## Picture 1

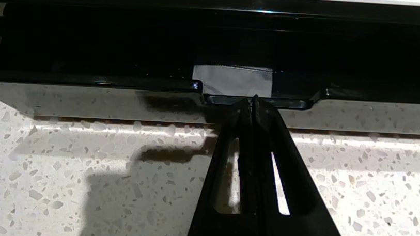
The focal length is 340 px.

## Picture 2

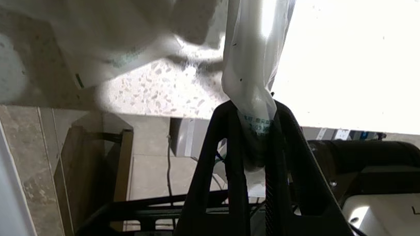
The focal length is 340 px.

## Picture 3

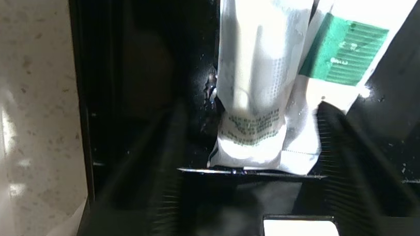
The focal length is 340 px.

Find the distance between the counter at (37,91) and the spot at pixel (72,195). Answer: Approximately 6.7 centimeters.
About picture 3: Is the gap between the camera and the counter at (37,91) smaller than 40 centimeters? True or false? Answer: True.
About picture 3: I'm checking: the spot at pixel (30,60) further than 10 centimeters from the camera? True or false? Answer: True.
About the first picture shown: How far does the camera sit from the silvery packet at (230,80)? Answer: Approximately 16.0 centimeters.
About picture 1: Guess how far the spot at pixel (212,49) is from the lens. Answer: Approximately 14.3 centimeters.
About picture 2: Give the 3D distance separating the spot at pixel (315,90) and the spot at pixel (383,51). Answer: Approximately 5.2 centimeters.
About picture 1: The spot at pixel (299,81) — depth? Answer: Approximately 16.2 centimeters.
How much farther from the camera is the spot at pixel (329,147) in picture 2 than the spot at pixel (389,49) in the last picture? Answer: 35.4 centimeters.
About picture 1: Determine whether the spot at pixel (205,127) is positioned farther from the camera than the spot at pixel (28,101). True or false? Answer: True.
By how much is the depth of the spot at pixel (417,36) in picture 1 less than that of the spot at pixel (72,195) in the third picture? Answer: 7.3 centimeters.
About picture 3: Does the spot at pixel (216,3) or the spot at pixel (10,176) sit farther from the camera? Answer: The spot at pixel (10,176).
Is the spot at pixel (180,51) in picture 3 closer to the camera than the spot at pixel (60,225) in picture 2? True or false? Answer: True.
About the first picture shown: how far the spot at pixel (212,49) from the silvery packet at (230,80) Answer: Approximately 2.2 centimeters.
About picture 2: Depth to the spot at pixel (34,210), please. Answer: Approximately 71.0 centimeters.
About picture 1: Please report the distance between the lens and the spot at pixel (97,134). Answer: Approximately 17.2 centimeters.
